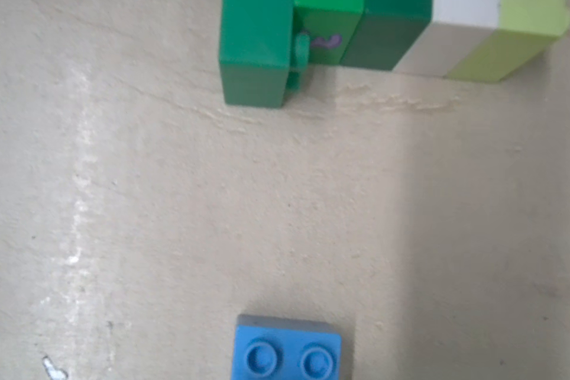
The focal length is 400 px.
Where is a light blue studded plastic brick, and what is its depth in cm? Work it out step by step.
Position in the image: (287, 353)
Endpoints: (233, 361), (339, 371)
Size in pixels = sqrt((339 - 233)**2 + (371 - 361)**2) = 106 px
True size ~ 3.0 cm
Depth = focal length * true size / size in pixels = 400 * 3.0 / 106 = 11.3 cm
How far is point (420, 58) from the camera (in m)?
0.130
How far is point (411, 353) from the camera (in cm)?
13.9
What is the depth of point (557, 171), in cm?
14.5
